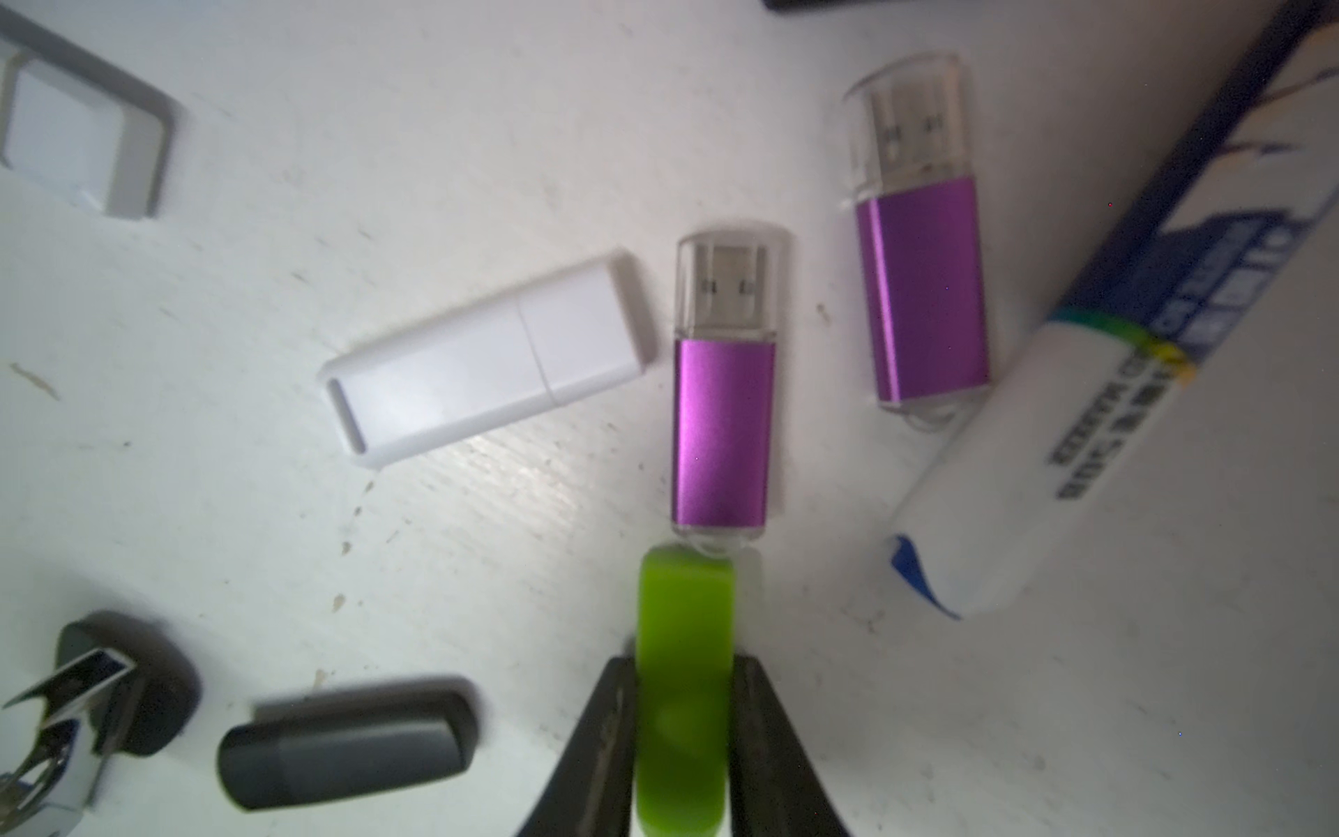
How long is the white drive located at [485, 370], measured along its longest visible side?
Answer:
roughly 5.5 centimetres
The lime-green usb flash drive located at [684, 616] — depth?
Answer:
roughly 8.4 centimetres
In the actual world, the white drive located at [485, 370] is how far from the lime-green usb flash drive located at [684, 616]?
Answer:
roughly 5.3 centimetres
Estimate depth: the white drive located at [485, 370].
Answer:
roughly 7.9 centimetres
